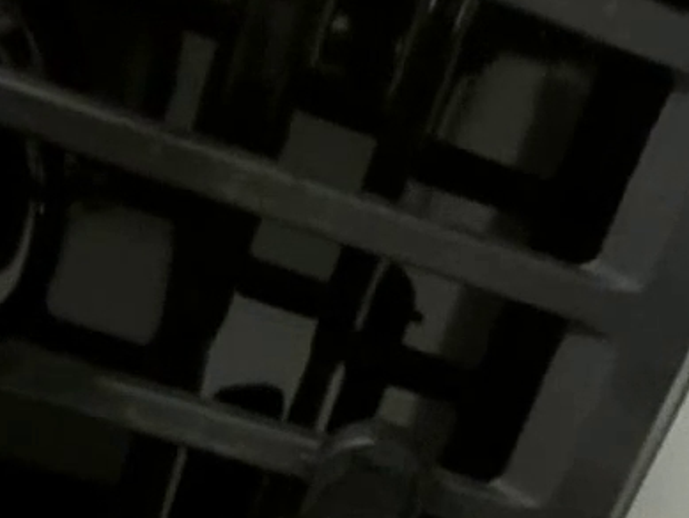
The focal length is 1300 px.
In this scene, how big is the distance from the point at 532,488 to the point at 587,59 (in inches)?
3.47

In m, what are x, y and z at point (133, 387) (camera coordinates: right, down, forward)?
(-0.041, 0.025, 0.256)

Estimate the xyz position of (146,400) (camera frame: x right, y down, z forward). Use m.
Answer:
(-0.038, 0.028, 0.256)

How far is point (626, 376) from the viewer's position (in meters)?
0.253

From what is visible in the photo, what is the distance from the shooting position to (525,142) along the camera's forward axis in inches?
10.83

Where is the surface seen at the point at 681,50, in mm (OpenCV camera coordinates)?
(59, -36, 229)

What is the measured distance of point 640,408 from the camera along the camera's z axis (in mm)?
256

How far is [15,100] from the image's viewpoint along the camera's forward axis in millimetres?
235

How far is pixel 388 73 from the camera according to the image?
276 millimetres

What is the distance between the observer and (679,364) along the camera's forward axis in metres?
0.252

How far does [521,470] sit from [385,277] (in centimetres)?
5.4

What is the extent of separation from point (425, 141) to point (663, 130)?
57mm

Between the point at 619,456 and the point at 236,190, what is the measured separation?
3.70 inches

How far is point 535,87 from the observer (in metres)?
0.271

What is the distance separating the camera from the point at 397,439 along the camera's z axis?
249 mm

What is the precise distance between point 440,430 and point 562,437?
0.044 metres

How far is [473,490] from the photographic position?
26.3 centimetres
